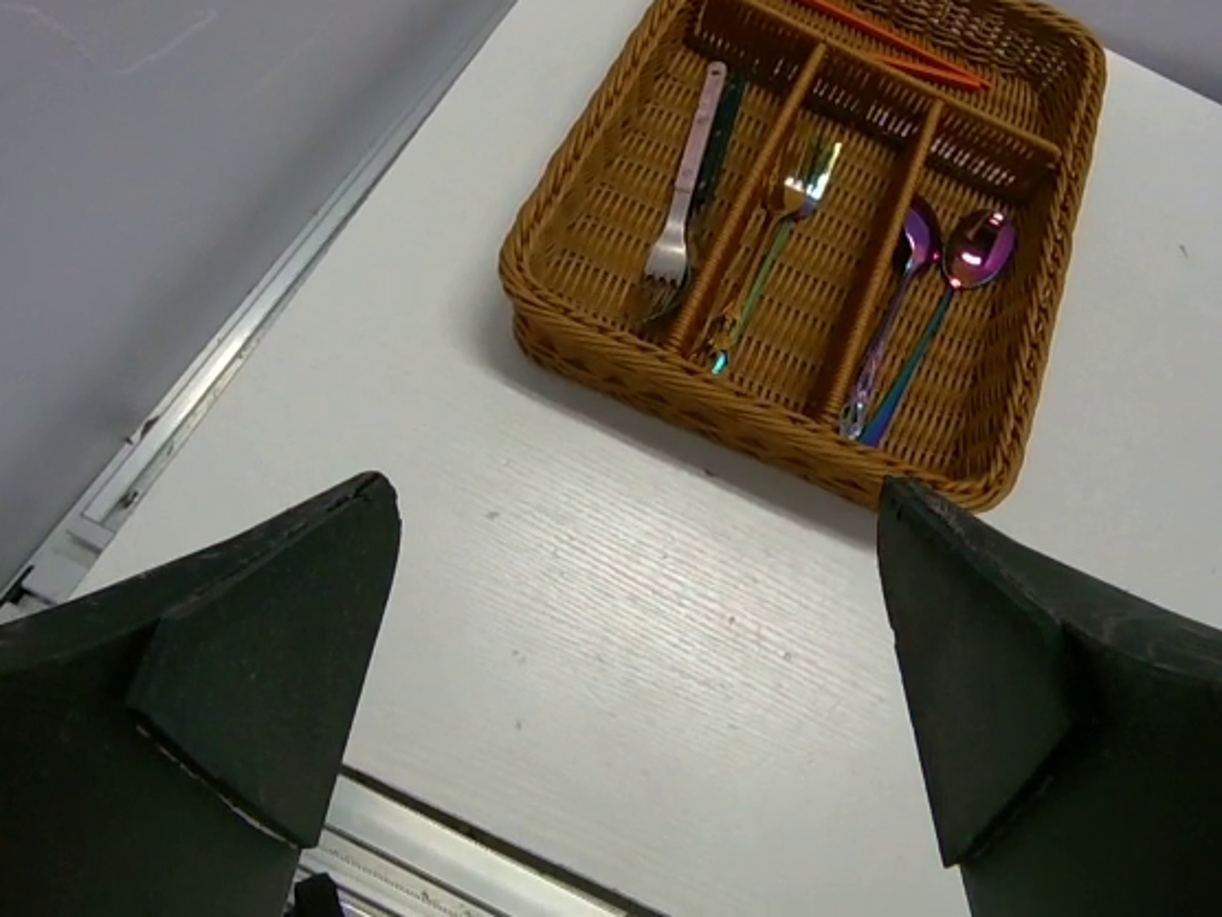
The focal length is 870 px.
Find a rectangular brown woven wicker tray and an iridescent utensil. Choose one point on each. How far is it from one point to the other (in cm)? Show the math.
Rectangular brown woven wicker tray: at (1005, 146), depth ≈ 55.8 cm
Iridescent utensil: at (981, 245), depth ≈ 54.3 cm
Difference in the image plane ≈ 7.1 cm
Depth difference = 55.8 − 54.3 = 1.5 cm
Distance = √(difference in the image plane² + depth difference²) = √(7.1² + 1.5²) = 7.3 cm
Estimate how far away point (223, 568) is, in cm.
9.9
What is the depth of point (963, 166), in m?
0.582
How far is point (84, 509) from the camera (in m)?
0.417
